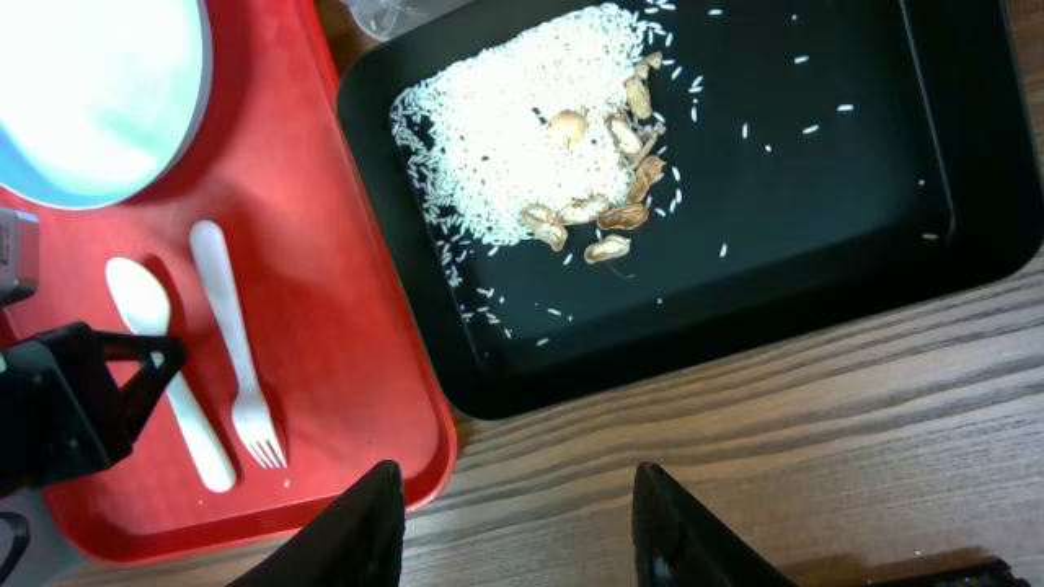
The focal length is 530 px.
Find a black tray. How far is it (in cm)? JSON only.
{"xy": [915, 165], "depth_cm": 24.7}
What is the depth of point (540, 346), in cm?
29.3
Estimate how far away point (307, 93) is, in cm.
29.0
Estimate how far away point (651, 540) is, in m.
0.081
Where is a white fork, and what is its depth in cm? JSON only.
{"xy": [252, 418], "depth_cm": 32.4}
